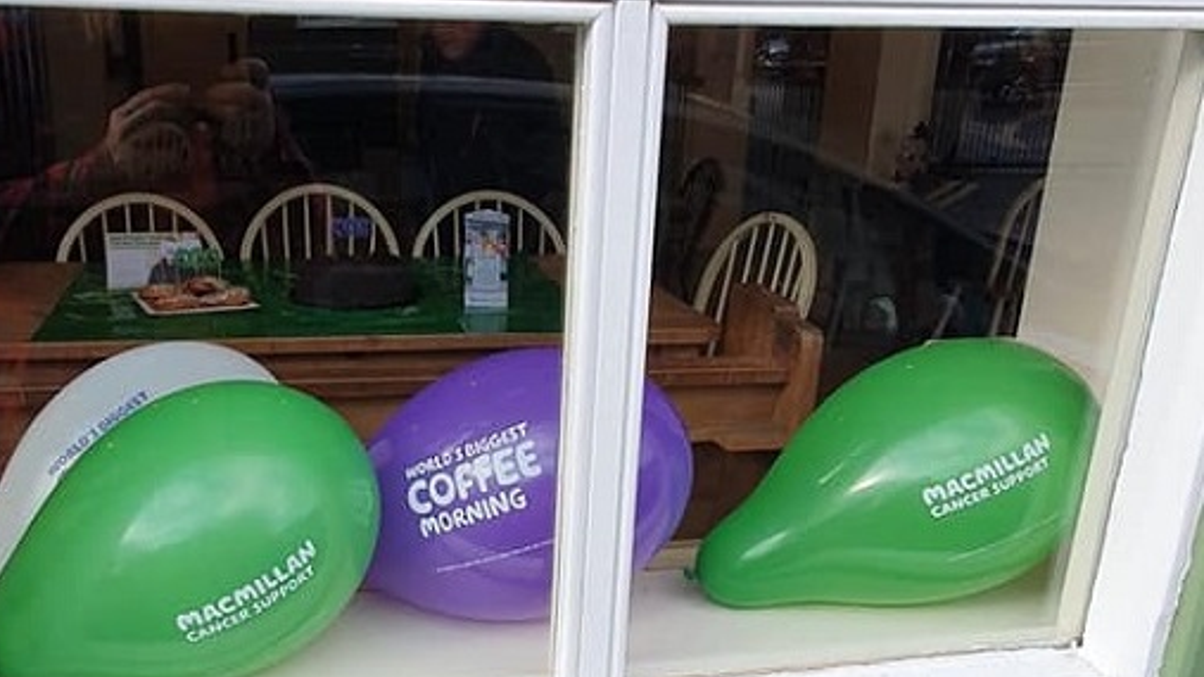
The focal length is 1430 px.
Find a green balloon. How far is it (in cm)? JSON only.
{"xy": [188, 545], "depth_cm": 117.2}
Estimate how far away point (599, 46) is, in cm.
103.8
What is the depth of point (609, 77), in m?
1.042
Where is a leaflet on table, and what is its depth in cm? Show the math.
Pixel: (155, 260)
Opposite edges: (108, 262), (219, 257)
Apparent size = sqrt((219 - 108)^2 + (262 - 257)^2) = 111 px
True size: about 22.3 cm
Distance from the camera = focal length * true size / apparent size = 1430 * 22.3 / 111 = 287.3 cm
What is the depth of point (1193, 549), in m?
1.247
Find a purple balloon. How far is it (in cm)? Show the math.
Pixel: (499, 488)
Opposite edges: (378, 538), (680, 421)
Apparent size = sqrt((680 - 378)^2 + (538 - 421)^2) = 324 px
True size: about 28.9 cm
Distance from the camera = focal length * true size / apparent size = 1430 * 28.9 / 324 = 127.6 cm
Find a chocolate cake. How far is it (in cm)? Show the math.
Pixel: (352, 283)
Opposite edges: (290, 286), (414, 283)
Apparent size = sqrt((414 - 290)^2 + (286 - 283)^2) = 124 px
True size: about 22.4 cm
Distance from the camera = focal length * true size / apparent size = 1430 * 22.4 / 124 = 258.3 cm
